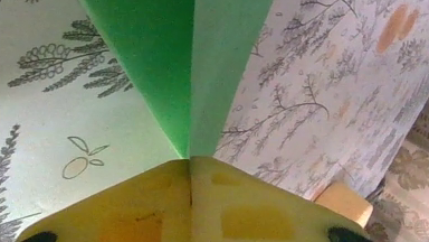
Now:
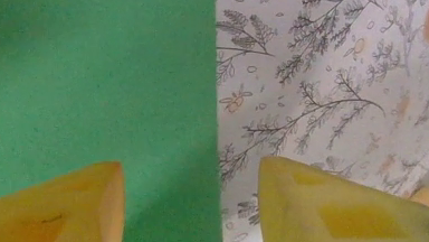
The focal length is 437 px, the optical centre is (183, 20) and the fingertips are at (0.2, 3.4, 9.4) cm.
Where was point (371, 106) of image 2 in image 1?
[321, 110]
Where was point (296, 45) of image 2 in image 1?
[283, 47]
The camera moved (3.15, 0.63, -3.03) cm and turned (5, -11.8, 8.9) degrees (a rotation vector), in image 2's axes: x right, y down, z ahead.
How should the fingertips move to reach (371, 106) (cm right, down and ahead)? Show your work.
In image 1: (321, 110)
Lens distortion: small
Corrected for the turn = (321, 110) rotated by (-5, 11.8, -8.9) degrees = (450, 129)
Parallax in x = 450 - 371 = 79 px
Pixels from centre = 450 - 183 = 267 px
Depth = (focal length × move right - pixels from centre × move ahead) / parallax = (437 × 3.15 - 267 × (-3.03)) / 79 = (1376.55 - (-809.01)) / 79 = 2185.56 / 79 = 27.7 cm
Right of the camera = (x - centre x) × depth / focal length = (371 - 183) × 27.7 / 437 = 11.9 cm
Down from the camera = (y - centre y) × depth / focal length = (106 - 20) × 27.7 / 437 = 5.5 cm
Offset = (right, down, depth) - fingertips = (11.9, 5.5, 27.7) - (0.2, 3.4, 9.4) = (11.7, 2.1, 18.3) cm
Would the fingertips close on that exact spot? no
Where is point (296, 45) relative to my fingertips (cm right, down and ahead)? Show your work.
In image 1: (283, 47)
Lens distortion: small
Corrected for the turn = (283, 47) rotated by (-5, 11.8, -8.9) degrees = (391, 64)
Parallax in x = 391 - 296 = 95 px
Pixels from centre = 391 - 183 = 208 px
Depth = (focal length × move right - pixels from centre × move ahead) / parallax = (437 × 3.15 - 208 × (-3.03)) / 95 = (1376.55 - (-630.24)) / 95 = 2006.79 / 95 = 21.1 cm
Right of the camera = (x - centre x) × depth / focal length = (296 - 183) × 21.1 / 437 = 5.5 cm
Down from the camera = (y - centre y) × depth / focal length = (45 - 20) × 21.1 / 437 = 1.2 cm
Offset = (right, down, depth) - fingertips = (5.5, 1.2, 21.1) - (0.2, 3.4, 9.4) = (5.3, -2.2, 11.7) cm
Would the fingertips close on that exact spot? no
